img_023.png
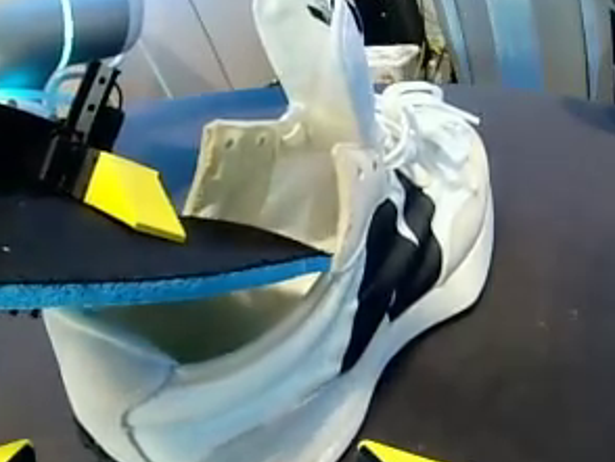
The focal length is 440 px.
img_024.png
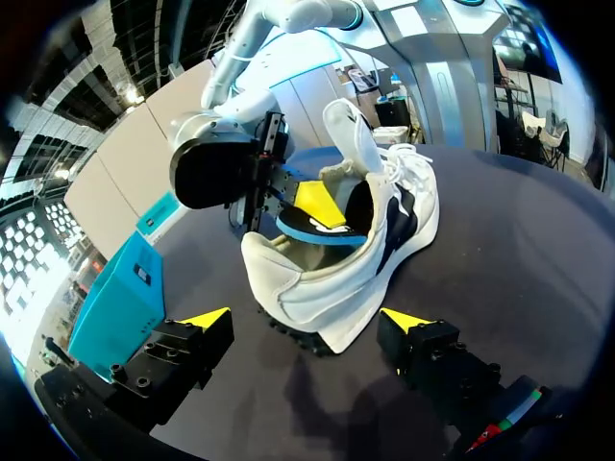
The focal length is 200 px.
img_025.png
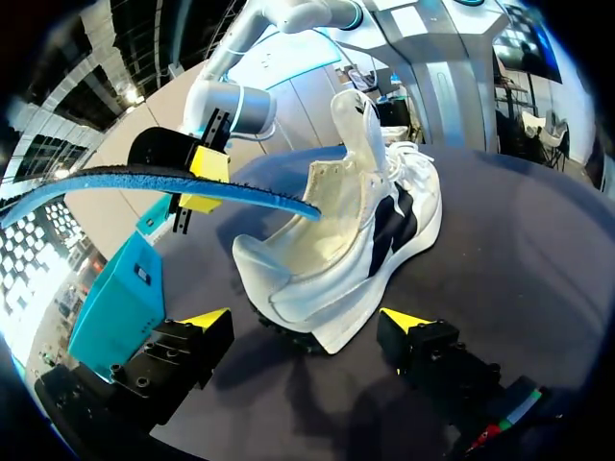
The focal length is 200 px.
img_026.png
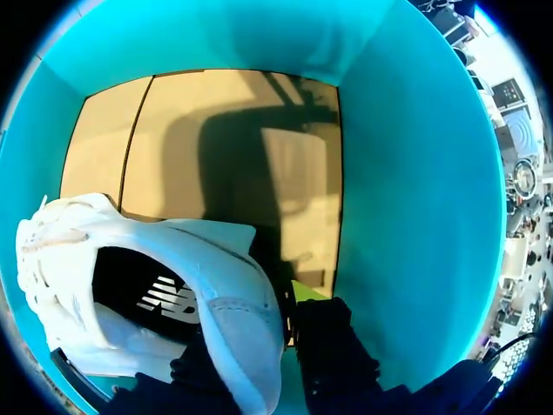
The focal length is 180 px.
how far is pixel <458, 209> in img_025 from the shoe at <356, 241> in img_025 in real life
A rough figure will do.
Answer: 7 in
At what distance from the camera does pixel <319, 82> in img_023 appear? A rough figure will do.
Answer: 7 in
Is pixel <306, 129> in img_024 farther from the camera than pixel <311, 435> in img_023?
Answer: Yep
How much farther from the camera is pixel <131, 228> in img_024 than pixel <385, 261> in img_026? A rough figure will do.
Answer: 61 in
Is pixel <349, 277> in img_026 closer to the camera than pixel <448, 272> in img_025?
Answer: Yep
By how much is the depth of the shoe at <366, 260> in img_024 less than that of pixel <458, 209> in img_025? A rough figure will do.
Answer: 3 in
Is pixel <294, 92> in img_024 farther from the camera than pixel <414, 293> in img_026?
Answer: Yep
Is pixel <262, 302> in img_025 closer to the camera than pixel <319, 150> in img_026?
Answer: Yep
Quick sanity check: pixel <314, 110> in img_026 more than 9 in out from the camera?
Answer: Nope
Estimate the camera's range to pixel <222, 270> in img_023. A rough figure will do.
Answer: 4 in
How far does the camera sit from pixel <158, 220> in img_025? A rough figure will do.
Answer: 52 in
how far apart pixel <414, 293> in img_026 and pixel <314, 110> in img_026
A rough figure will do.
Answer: 7 in
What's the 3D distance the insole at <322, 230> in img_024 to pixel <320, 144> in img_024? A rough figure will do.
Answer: 108 in
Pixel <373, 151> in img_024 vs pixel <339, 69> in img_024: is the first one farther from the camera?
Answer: Nope
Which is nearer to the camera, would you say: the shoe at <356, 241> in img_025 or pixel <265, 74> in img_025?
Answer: The shoe at <356, 241> in img_025
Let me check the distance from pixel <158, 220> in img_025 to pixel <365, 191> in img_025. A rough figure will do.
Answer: 67 in
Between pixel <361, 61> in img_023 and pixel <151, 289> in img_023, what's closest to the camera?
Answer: Pixel <151, 289> in img_023
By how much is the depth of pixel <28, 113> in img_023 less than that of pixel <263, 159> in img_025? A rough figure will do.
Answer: 27 in
